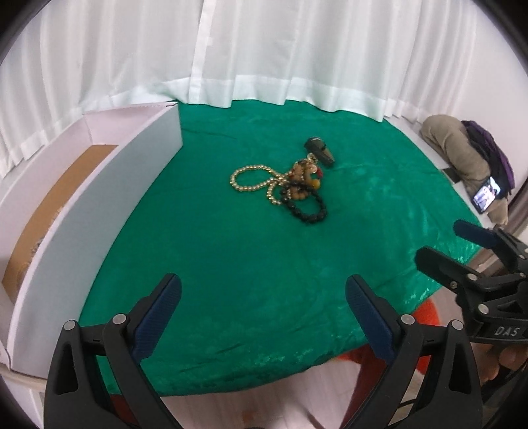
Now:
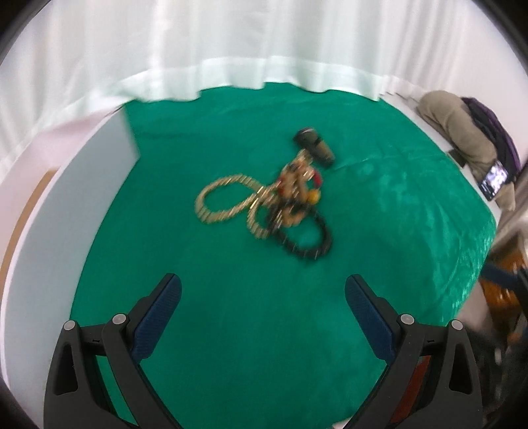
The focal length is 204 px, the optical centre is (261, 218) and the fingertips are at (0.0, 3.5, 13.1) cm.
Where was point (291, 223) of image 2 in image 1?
[298, 197]
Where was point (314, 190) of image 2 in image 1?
[316, 180]
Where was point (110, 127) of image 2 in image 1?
[168, 116]
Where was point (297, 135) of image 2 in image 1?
[307, 142]
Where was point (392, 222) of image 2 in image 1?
[376, 209]
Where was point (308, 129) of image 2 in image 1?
[316, 138]
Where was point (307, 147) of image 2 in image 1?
[314, 151]
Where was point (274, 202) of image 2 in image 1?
[286, 182]
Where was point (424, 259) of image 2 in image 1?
[402, 239]
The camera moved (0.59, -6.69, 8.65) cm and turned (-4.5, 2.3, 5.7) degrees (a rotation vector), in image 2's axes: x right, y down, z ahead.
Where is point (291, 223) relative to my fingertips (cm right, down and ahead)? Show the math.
In image 1: (298, 197)
Lens distortion: small
Corrected for the turn = (298, 197) rotated by (4.5, -2.3, -5.7) degrees = (287, 178)
Parallax in y = 178 - 223 = -45 px
Pixels from centre = 178 - 218 = -40 px
Depth = (focal length · move down - pixels from centre · move ahead) / parallax = (204 · (-6.69) - (-40) · 8.65) / (-45) = (-1364.76 - (-346)) / (-45) = -1018.76 / (-45) = 22.6 cm
Right of the camera = (x - centre x) · depth / focal length = (291 - 261) · 22.6 / 204 = 3.3 cm
Down from the camera = (y - centre y) · depth / focal length = (223 - 218) · 22.6 / 204 = 0.6 cm
Offset = (right, down, depth) - fingertips = (3.3, 0.6, 22.6) - (0.0, 3.5, 13.1) = (3.3, -2.9, 9.5) cm
Between the fingers? no
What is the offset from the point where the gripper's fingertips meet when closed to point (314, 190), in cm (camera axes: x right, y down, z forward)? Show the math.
In image 1: (316, 180)
Lens distortion: too large to triangulate
Depth by eye ≈ 25.0 cm
Right of the camera = (x - centre x) · depth / focal length = (314 - 261) · 25.0 / 204 = 6.5 cm
Down from the camera = (y - centre y) · depth / focal length = (190 - 218) · 25.0 / 204 = -3.4 cm
Offset = (right, down, depth) - fingertips = (6.5, -3.4, 25.0) - (0.0, 3.5, 13.1) = (6.5, -6.9, 11.9) cm
Between the fingers? no
